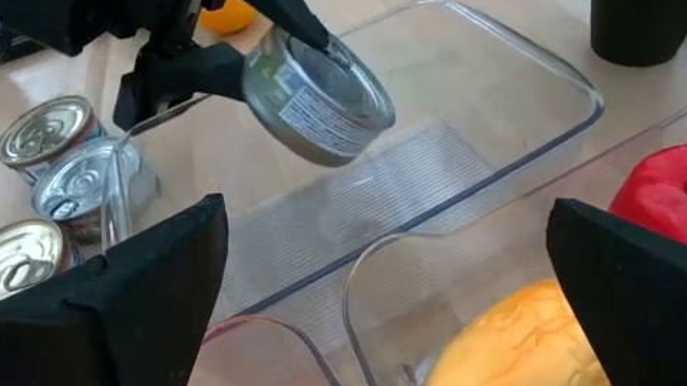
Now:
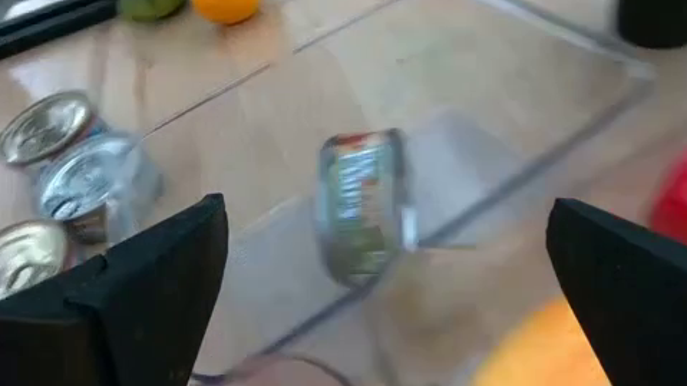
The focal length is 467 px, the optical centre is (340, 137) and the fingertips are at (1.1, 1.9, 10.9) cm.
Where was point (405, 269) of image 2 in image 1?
[378, 254]
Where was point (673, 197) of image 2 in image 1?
[629, 198]
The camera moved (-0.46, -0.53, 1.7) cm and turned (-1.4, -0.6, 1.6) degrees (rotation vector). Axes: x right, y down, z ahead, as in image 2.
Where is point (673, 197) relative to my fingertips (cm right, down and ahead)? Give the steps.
In image 1: (629, 198)
Lens distortion: small
With the camera's turn undone = (629, 198) rotated by (1.4, 0.6, -1.6) degrees = (636, 179)
Disparity in x = 636 - 673 = -37 px
Pixels from centre = 636 - 340 = 296 px
Depth = (focal length * move right - pixels from centre * move ahead) / disparity = (467 * (-0.46) - 296 * 1.7) / (-37) = (-214.82 - 503.2) / (-37) = -718.02 / (-37) = 19.4 cm
Right of the camera ~ 14.0 cm
Down from the camera ~ 2.5 cm
From the fingertips = (right, down, depth) - fingertips = (14.0, 2.5, 19.4) - (1.1, 1.9, 10.9) = (12.9, 0.6, 8.5) cm
Is that point where the fingertips would close? no
